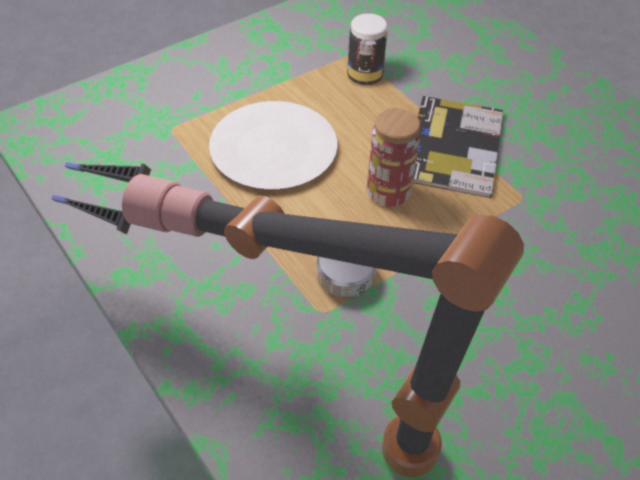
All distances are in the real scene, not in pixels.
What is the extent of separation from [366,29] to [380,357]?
1.930 ft

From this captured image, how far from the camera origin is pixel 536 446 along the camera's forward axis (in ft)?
2.790

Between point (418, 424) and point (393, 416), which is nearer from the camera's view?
point (418, 424)

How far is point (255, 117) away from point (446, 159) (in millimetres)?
334

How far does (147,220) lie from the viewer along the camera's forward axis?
33.28 inches

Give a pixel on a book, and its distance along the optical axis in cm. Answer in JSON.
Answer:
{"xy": [457, 146], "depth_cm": 117.2}

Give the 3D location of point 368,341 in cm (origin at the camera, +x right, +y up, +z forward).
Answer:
(6.5, -13.6, 94.0)

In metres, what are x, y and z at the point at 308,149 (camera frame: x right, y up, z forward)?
(-0.019, 0.151, 1.169)

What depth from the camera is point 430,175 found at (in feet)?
3.698

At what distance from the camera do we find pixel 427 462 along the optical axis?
0.800m

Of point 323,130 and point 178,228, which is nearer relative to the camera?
point 178,228

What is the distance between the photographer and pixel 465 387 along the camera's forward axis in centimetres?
89.9

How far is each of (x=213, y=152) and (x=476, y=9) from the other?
0.677 metres

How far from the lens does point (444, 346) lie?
2.020ft

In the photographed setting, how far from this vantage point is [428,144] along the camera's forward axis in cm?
117.3

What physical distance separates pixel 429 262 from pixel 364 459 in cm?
36.7

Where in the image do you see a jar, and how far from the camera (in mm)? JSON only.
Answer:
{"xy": [367, 49], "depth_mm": 1218}

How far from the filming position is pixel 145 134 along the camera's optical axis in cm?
119.1

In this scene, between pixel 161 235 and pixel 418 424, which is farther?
pixel 161 235
